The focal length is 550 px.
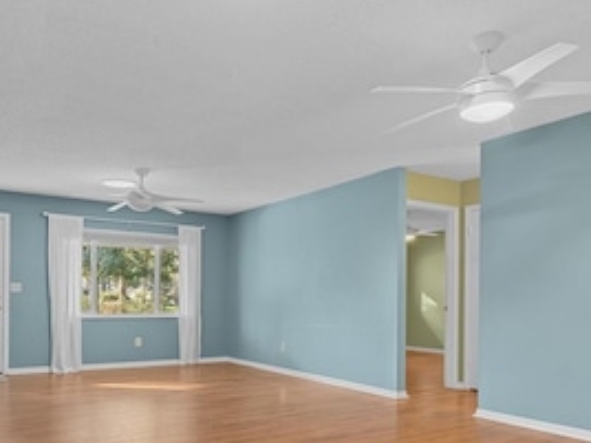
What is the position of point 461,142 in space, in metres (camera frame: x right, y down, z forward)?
(1.40, -0.63, 4.96)

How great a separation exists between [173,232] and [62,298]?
1.90 metres

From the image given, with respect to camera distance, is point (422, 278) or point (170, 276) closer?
point (170, 276)

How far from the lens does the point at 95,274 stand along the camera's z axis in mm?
7548

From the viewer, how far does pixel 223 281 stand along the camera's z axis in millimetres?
8598

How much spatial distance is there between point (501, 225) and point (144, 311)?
521 centimetres

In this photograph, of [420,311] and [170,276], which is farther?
[420,311]

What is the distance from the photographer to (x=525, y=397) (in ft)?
14.2

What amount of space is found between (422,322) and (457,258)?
395 centimetres

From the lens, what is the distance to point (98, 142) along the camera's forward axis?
4.80 meters

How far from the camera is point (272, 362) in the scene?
7.47m

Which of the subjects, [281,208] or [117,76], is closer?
[117,76]

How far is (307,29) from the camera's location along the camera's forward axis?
9.67ft

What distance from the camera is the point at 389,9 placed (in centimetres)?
277

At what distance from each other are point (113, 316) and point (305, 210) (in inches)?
122

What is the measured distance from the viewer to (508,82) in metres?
3.00

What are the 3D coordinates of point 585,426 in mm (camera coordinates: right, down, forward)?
(2082, 1510, 3932)

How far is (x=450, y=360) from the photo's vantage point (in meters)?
6.27

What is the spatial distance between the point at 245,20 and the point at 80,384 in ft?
15.7

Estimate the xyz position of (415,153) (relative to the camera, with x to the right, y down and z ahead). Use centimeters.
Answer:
(109, -58, 535)

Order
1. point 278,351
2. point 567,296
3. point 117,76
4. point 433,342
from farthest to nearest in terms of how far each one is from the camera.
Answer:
point 433,342, point 278,351, point 567,296, point 117,76

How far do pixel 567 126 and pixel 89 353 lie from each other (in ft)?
20.3

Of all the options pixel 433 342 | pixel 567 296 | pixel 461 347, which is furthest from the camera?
pixel 433 342
